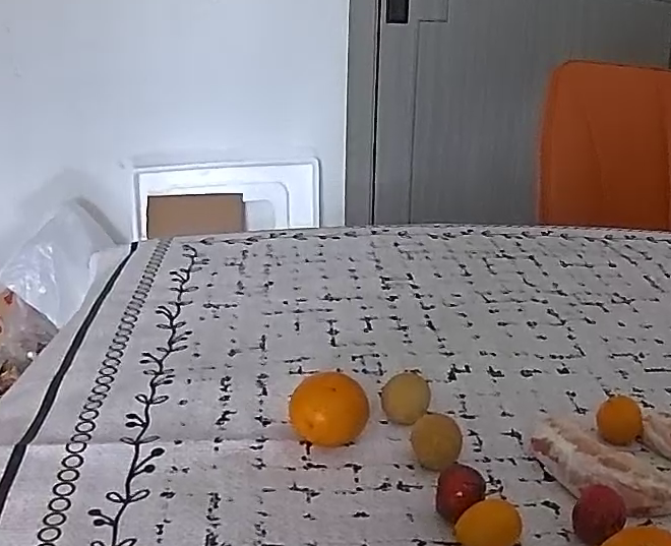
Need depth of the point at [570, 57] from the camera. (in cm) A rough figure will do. 183 cm, roughly.
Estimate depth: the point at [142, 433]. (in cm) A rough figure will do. Maybe 38 cm.
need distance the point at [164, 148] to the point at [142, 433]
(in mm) I'd say 1569 mm.
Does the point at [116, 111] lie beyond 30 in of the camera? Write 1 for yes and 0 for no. 1
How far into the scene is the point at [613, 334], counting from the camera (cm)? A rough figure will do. 49 cm or so.
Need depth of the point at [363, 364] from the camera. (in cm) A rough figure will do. The camera is 44 cm from the point at [363, 364].
